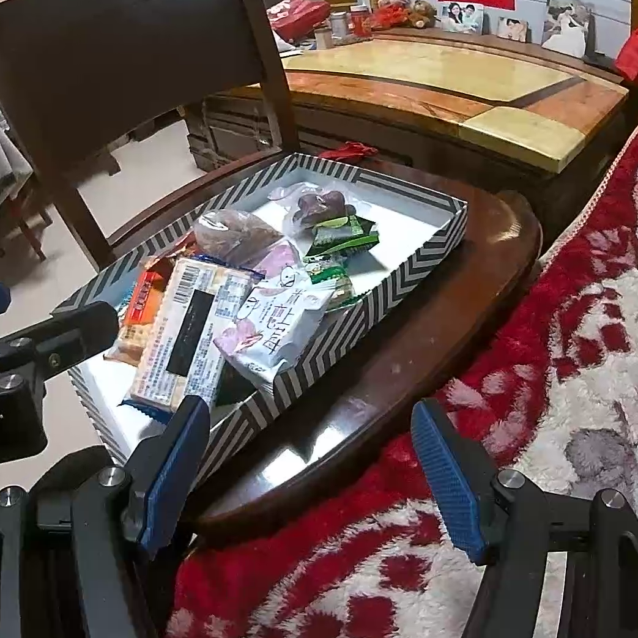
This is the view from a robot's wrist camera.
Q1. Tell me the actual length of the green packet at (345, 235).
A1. 5 centimeters

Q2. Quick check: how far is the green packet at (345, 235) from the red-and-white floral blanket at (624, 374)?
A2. 26 centimeters

